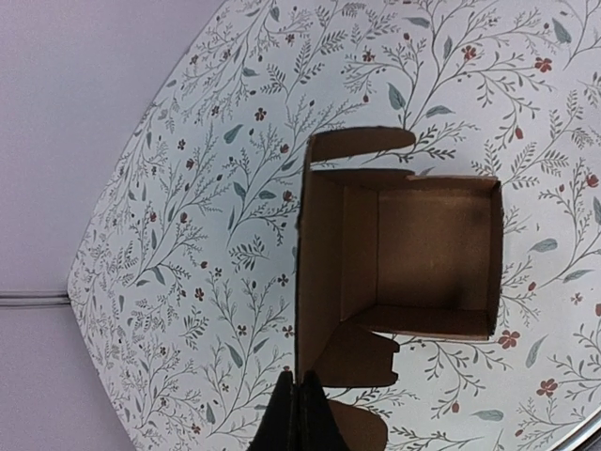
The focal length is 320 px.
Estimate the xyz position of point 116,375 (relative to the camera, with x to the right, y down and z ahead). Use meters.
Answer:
(-0.341, 0.291, 0.491)

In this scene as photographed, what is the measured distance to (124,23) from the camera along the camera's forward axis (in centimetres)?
36.4

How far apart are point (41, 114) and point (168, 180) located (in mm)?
244

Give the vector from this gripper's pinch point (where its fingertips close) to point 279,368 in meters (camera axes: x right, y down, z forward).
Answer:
(-0.020, 0.108, 0.230)

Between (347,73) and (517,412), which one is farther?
(347,73)

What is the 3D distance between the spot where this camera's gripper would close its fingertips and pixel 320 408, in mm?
23

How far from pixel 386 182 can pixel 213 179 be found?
231 millimetres

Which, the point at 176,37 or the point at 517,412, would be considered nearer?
the point at 517,412

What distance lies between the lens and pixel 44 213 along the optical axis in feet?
1.589

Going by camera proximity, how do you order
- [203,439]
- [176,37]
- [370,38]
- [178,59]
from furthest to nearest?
[178,59], [176,37], [203,439], [370,38]

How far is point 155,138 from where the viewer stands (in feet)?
1.547

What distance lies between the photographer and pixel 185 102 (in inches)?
17.43

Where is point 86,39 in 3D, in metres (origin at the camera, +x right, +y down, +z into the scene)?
(-0.305, -0.261, 0.343)

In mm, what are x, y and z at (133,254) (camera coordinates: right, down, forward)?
(-266, 54, 473)

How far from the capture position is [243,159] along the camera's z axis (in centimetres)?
37.2

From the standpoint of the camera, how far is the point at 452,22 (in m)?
0.259

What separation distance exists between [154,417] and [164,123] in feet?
1.584

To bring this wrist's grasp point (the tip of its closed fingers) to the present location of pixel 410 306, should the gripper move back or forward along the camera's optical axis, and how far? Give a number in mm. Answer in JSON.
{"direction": "forward", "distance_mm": 165}

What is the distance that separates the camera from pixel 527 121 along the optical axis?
0.223m

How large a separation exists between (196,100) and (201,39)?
0.117 meters

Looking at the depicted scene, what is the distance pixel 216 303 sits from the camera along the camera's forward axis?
0.374m

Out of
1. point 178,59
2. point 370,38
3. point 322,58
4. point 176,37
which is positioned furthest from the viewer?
point 178,59

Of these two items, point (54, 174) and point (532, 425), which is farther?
point (54, 174)

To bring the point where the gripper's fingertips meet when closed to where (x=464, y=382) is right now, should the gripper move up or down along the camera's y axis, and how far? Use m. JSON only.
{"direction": "down", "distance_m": 0.089}

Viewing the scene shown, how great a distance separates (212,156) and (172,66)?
21.6 cm

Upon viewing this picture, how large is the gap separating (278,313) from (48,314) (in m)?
0.640

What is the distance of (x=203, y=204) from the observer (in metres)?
0.399
